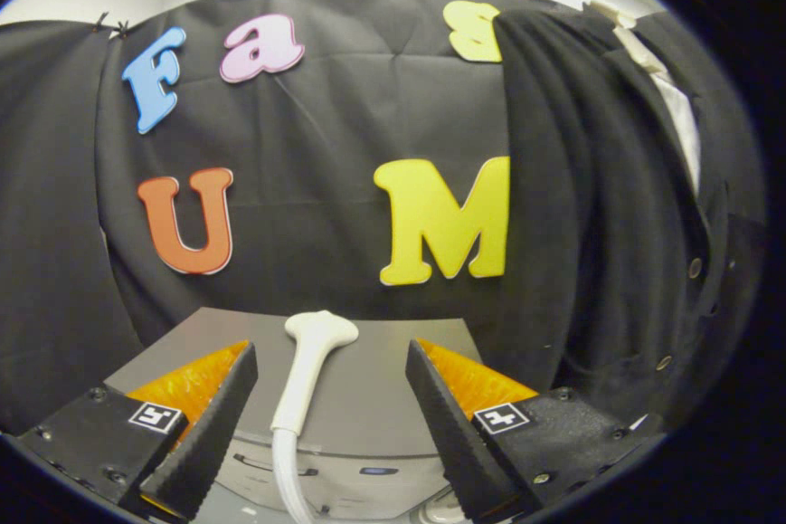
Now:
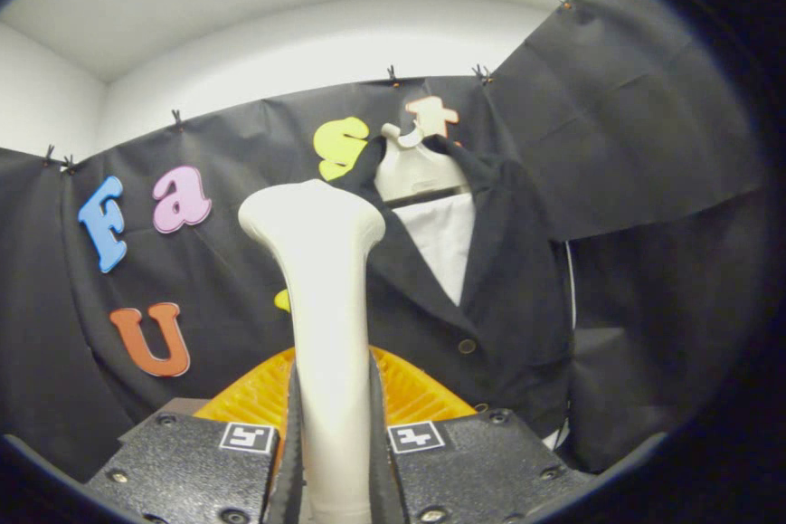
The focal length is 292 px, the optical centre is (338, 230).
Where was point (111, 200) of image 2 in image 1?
[168, 51]
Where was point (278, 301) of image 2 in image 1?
[378, 176]
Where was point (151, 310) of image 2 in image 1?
[194, 179]
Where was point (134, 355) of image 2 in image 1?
[159, 242]
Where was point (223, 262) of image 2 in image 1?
[311, 119]
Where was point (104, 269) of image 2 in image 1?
[142, 128]
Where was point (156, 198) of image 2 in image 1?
[229, 46]
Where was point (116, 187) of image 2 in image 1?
[177, 37]
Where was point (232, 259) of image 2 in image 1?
[322, 116]
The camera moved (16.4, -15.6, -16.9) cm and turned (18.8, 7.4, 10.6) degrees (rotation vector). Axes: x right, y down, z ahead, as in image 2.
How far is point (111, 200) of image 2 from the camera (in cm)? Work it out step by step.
Match in image 1: (168, 51)
Lens distortion: too large to triangulate
Depth by eye ~ 81.1 cm
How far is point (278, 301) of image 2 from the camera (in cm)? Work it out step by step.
Match in image 1: (378, 176)
Lens distortion: too large to triangulate
Depth by eye ~ 78.4 cm
